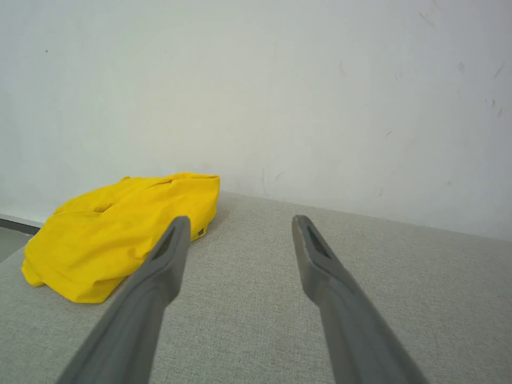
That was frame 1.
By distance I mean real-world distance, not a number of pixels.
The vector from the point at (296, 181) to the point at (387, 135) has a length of 21 cm.
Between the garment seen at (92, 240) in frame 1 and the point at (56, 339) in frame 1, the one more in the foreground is the point at (56, 339) in frame 1.
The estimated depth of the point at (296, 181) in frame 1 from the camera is 62 cm.
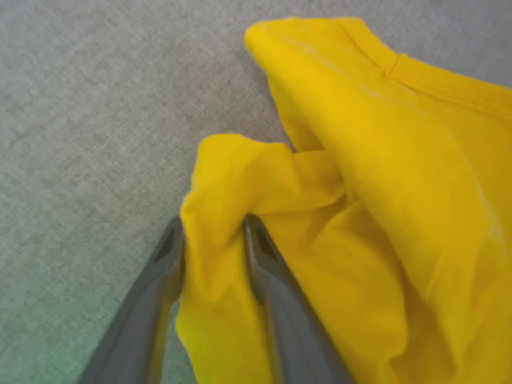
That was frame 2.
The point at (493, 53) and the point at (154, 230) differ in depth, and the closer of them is the point at (154, 230).
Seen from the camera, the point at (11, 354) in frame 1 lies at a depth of 21 cm.
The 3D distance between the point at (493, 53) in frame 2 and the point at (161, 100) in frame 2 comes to 19 cm.
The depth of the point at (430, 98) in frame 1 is 48 cm.
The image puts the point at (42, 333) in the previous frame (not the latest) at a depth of 23 cm.
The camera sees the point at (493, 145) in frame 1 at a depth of 50 cm.
